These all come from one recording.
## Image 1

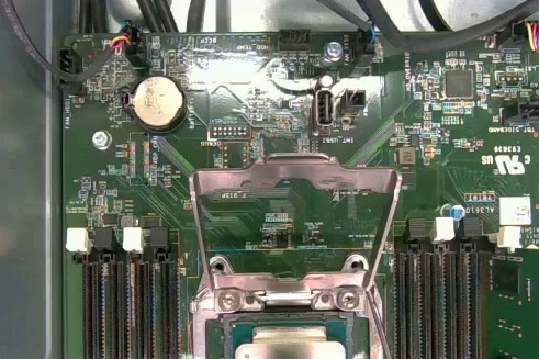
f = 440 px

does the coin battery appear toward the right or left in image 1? left
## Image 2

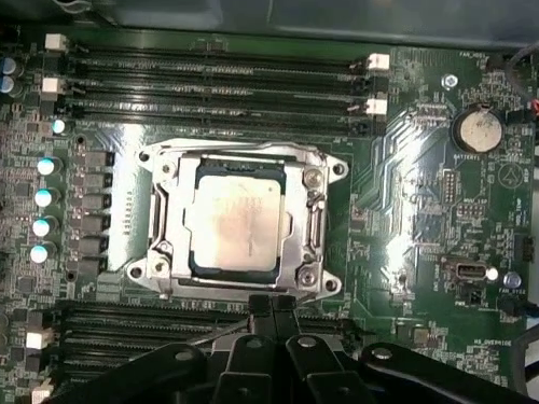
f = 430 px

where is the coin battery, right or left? right
